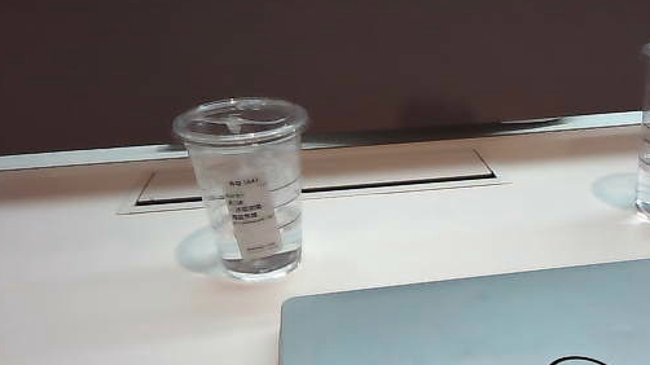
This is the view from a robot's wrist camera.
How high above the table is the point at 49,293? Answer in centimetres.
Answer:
0.0 cm.
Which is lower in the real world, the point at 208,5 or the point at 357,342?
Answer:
The point at 357,342.
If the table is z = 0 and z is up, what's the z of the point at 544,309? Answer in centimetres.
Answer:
2.2 cm.
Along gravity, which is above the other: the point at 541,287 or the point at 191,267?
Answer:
The point at 541,287.
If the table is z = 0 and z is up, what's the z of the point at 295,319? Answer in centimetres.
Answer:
2.1 cm.
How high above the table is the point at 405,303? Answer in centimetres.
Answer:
2.2 cm.
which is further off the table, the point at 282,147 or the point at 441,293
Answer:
The point at 282,147.
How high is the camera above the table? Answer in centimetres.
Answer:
24.2 cm.
